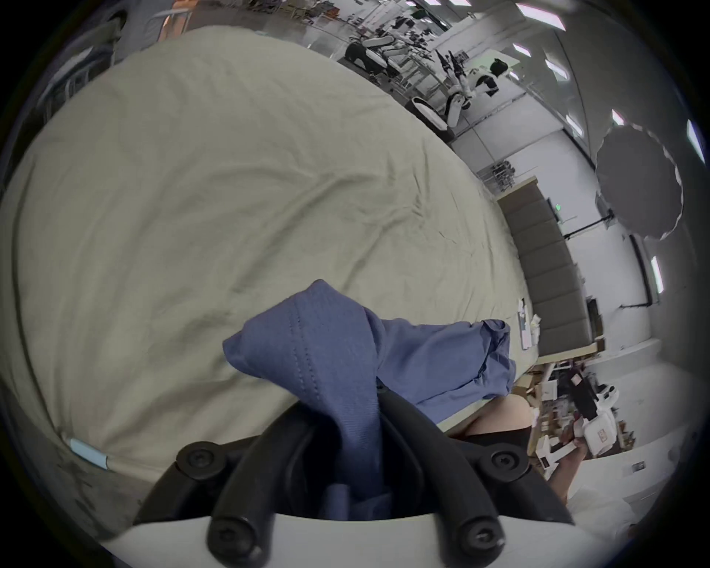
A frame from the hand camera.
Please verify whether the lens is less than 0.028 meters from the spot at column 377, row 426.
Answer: no
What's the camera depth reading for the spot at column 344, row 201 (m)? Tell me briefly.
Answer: I'd estimate 0.281 meters.
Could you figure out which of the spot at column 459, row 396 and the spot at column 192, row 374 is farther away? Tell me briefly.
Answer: My answer is the spot at column 459, row 396.
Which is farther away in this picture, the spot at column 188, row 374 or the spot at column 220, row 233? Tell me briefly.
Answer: The spot at column 220, row 233, by depth.
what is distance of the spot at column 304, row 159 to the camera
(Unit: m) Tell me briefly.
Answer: It's roughly 0.261 meters from the lens.
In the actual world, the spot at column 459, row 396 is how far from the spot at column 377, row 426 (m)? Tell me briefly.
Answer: Around 0.279 meters.
